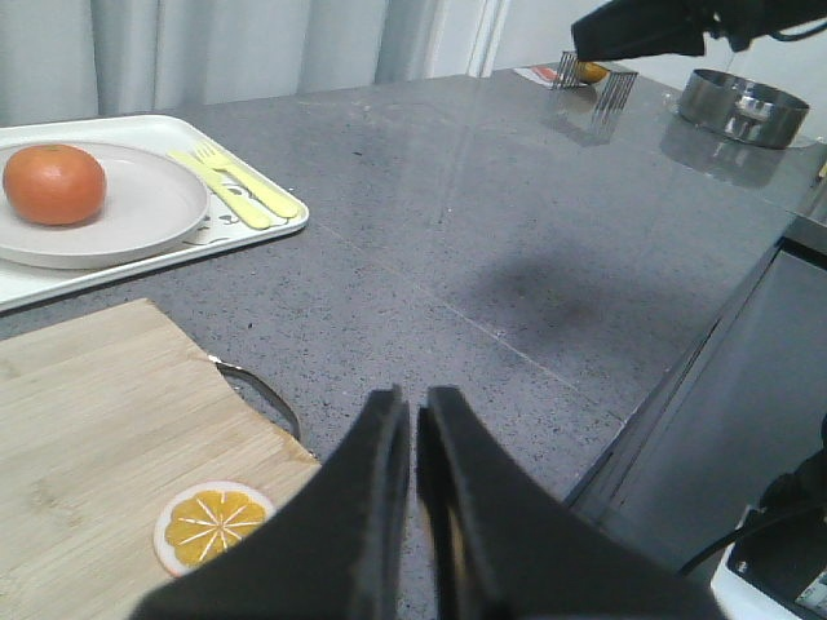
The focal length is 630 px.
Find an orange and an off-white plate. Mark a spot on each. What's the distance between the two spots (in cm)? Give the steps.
Orange: pixel (53, 184), depth ~ 47.9 cm
Off-white plate: pixel (149, 207), depth ~ 57.1 cm
Offset across the image ~ 3.4 cm
Depth offset = 57.1 - 47.9 = 9.2 cm
Total distance = sqrt(offset across the image**2 + depth offset**2) = sqrt(3.4**2 + 9.2**2) = 9.8 cm
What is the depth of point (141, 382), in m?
0.381
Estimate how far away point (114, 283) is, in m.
0.479
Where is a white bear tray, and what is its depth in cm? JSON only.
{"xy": [244, 235], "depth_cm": 56.3}
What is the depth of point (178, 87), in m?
0.785
